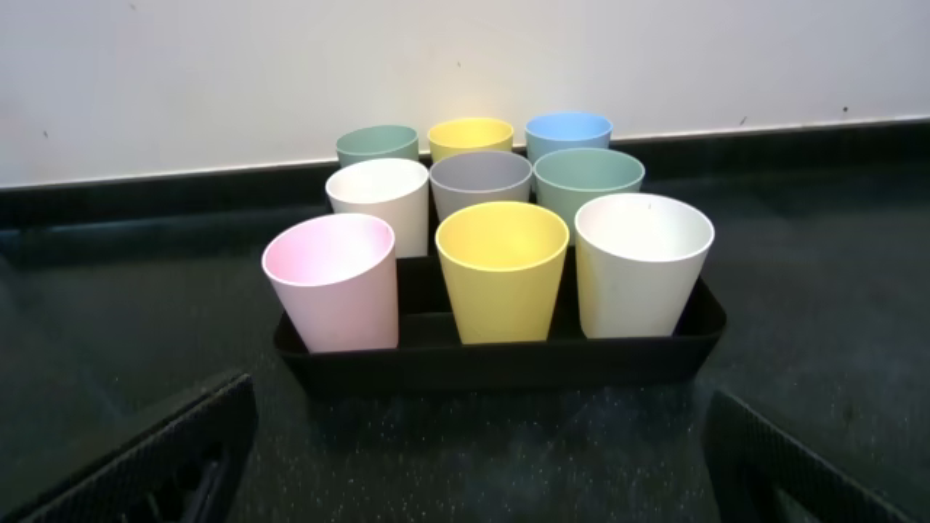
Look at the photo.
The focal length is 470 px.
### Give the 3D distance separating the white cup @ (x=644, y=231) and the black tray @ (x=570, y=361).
around 10.4 cm

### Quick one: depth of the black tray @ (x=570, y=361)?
around 28.3 cm

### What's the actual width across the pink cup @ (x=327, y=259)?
around 7.1 cm

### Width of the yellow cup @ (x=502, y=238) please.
around 6.8 cm

